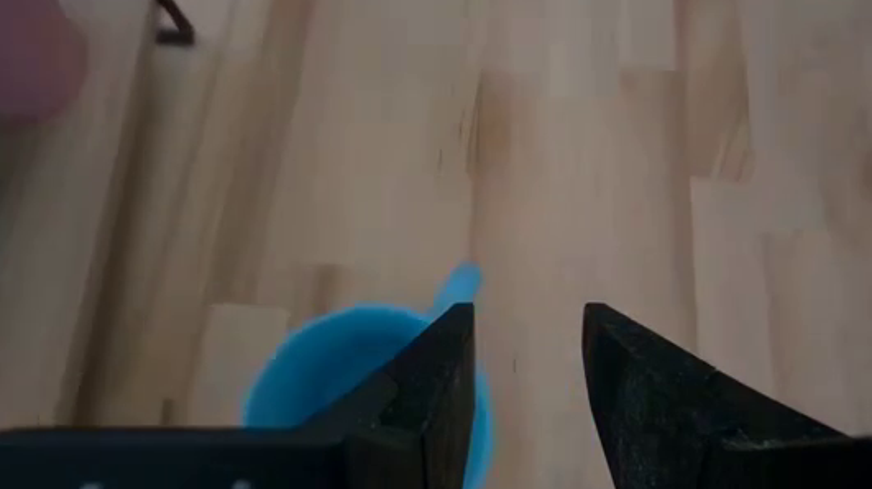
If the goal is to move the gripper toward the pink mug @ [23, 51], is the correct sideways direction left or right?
Left.
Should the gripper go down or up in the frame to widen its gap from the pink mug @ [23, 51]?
Down.
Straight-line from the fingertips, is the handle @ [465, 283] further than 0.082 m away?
Yes.
